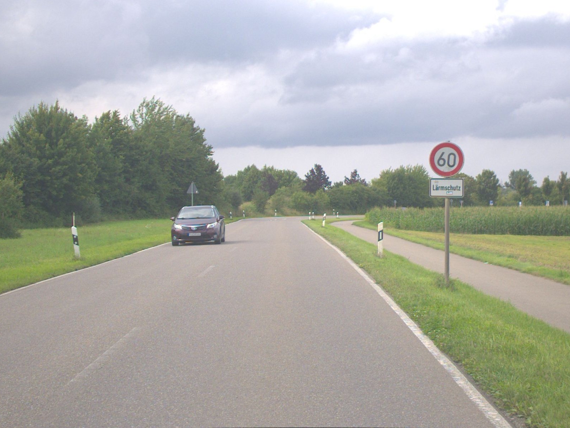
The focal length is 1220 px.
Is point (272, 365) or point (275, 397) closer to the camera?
point (275, 397)

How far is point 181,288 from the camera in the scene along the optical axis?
20.5 metres

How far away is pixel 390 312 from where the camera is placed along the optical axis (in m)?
16.1

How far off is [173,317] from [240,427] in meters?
7.33

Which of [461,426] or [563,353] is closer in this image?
[461,426]

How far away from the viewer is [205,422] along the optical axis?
8.18 meters

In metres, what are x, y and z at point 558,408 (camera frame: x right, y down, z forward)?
(1.90, 1.35, 8.47)

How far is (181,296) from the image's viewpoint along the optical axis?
18633mm

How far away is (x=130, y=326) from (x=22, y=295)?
20.4 feet

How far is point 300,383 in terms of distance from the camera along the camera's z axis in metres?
9.99

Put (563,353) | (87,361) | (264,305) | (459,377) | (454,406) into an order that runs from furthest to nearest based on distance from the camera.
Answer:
(264,305)
(563,353)
(87,361)
(459,377)
(454,406)

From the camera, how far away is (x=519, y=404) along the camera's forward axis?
9000mm

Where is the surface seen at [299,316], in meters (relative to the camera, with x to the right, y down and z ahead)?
(0.18, 1.30, 15.53)

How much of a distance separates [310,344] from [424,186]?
8.79 meters

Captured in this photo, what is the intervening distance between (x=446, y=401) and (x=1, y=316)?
28.2 feet

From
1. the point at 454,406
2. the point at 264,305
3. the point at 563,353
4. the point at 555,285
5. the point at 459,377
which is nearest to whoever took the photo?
the point at 454,406

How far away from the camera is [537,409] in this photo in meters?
8.51

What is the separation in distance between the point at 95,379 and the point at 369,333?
4412 millimetres

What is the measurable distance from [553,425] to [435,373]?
8.46 ft

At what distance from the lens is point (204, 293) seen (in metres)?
19.4

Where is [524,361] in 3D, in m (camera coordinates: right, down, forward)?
(2.19, 1.34, 11.15)

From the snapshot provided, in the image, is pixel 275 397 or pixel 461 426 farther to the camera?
pixel 275 397

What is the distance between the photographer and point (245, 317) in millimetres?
15301
